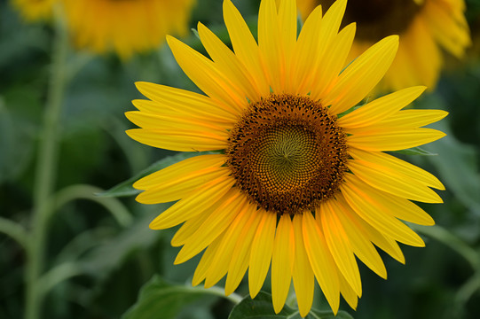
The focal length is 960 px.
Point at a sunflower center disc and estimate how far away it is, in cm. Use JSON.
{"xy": [287, 153], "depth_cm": 58.4}
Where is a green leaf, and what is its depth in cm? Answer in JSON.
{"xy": [153, 168], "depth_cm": 55.7}
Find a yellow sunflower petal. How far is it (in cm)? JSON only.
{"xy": [176, 123], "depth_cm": 54.5}
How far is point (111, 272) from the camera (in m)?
0.849
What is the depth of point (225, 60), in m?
0.540
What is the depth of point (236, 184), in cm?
58.2
